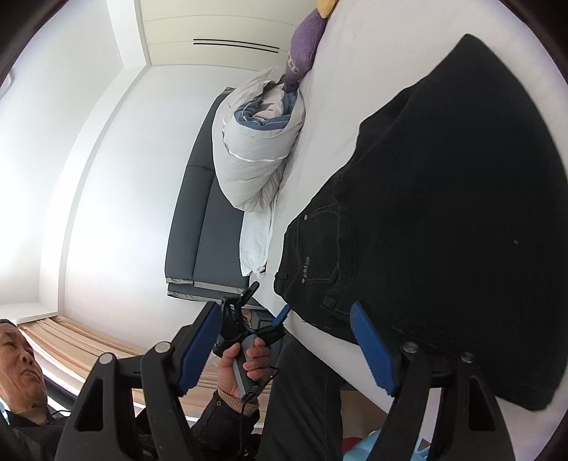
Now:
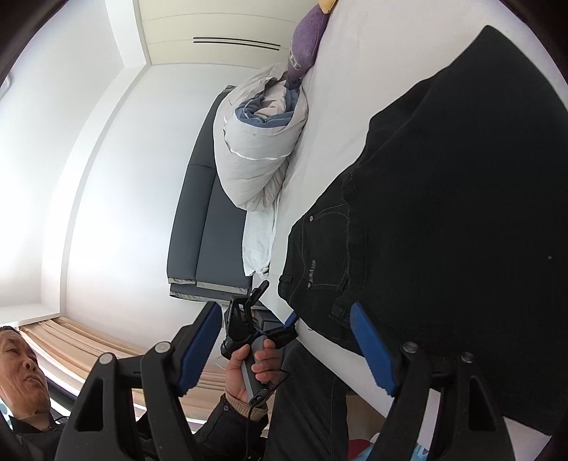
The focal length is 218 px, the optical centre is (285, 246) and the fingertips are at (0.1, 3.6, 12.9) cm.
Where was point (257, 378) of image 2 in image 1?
[248, 376]
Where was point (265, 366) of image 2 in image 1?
[256, 364]
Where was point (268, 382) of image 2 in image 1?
[259, 379]
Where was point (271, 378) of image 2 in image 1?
[261, 376]
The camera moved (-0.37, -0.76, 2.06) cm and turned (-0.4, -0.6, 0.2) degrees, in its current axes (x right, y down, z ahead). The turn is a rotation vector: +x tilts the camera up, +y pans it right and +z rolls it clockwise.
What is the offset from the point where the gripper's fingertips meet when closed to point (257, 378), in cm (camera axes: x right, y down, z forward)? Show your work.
In image 1: (248, 376)
Lens distortion: too large to triangulate
Depth ~ 31.3 cm
Right of the camera ~ -4.8 cm
Down from the camera ~ 22.2 cm
Offset = (right, down, depth) - fingertips = (-4.8, 22.2, 31.3) - (0.1, 3.6, 12.9) = (-4.9, 18.6, 18.4) cm
Between the fingers? no
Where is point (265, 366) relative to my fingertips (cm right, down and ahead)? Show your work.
In image 1: (256, 364)
Lens distortion: too large to triangulate
Depth ~ 32.6 cm
Right of the camera ~ -3.4 cm
Down from the camera ~ 20.3 cm
Offset = (right, down, depth) - fingertips = (-3.4, 20.3, 32.6) - (0.1, 3.6, 12.9) = (-3.5, 16.7, 19.7) cm
Between the fingers? no
